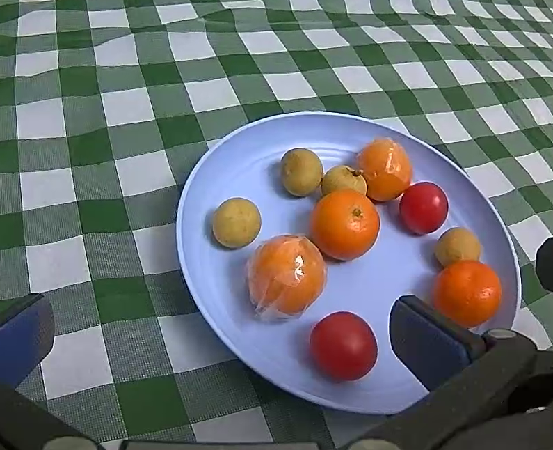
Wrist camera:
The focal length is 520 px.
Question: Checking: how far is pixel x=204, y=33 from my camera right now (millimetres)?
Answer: Roughly 405 millimeters from the viewpoint.

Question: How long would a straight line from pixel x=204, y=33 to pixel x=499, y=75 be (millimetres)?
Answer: Roughly 287 millimeters.

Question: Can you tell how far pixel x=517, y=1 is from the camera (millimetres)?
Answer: Approximately 601 millimeters.

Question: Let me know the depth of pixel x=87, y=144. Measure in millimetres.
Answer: Somewhere near 316 millimeters.

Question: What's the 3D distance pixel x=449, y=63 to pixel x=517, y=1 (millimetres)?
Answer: Roughly 267 millimeters in a straight line.

